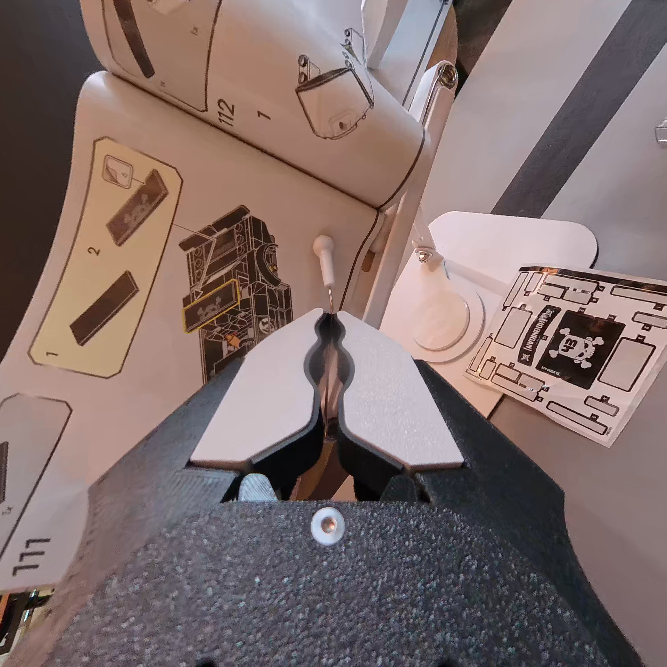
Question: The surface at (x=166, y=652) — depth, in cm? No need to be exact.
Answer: 4 cm

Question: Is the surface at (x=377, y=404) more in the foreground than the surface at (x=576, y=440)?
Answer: Yes

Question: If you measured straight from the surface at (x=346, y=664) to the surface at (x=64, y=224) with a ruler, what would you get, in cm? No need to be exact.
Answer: 15 cm

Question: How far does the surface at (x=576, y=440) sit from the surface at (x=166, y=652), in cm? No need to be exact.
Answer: 24 cm

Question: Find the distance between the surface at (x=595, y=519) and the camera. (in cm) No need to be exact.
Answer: 17 cm

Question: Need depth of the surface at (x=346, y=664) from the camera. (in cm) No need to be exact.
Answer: 4 cm

